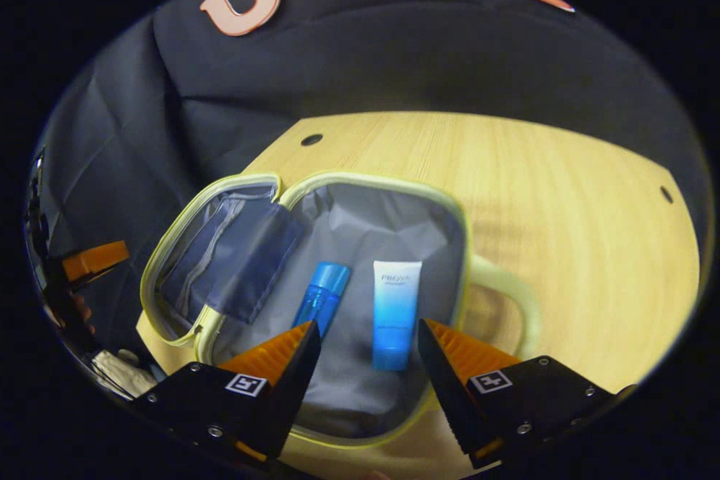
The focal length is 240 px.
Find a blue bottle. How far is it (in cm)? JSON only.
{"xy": [321, 300], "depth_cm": 23.1}
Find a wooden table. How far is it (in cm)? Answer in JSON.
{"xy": [549, 191], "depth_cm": 24.7}
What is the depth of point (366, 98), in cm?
48.2
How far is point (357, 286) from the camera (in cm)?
24.9
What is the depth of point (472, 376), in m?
0.075
